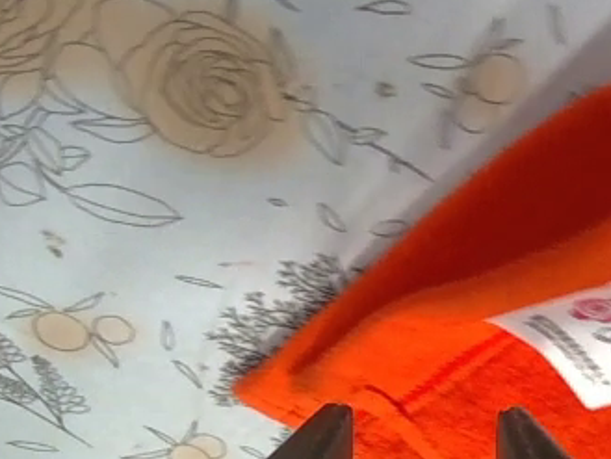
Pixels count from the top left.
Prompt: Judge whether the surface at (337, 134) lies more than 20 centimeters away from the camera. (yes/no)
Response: no

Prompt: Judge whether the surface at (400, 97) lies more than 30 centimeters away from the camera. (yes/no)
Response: no

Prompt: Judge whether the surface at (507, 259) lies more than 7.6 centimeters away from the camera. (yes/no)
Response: yes

